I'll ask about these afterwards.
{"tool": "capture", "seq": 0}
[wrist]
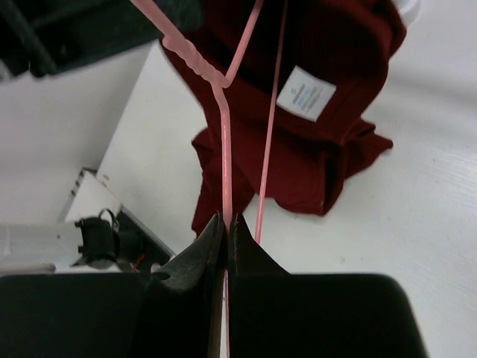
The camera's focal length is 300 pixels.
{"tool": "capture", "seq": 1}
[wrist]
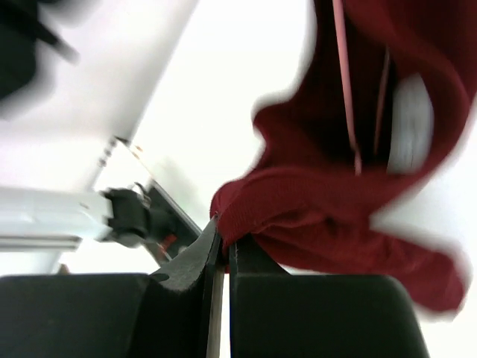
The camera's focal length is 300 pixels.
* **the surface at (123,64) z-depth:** 678 millimeters
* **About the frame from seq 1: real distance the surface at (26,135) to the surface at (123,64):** 264 millimeters
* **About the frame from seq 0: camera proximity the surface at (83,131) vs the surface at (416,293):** the surface at (416,293)
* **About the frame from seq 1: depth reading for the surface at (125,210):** 463 millimeters
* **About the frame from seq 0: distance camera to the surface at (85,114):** 750 millimeters
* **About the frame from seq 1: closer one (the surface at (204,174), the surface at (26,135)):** the surface at (204,174)
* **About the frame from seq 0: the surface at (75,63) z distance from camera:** 148 millimeters
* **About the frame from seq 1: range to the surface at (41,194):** 390 millimeters
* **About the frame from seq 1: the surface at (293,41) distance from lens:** 485 millimeters
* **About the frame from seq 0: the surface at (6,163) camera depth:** 676 millimeters
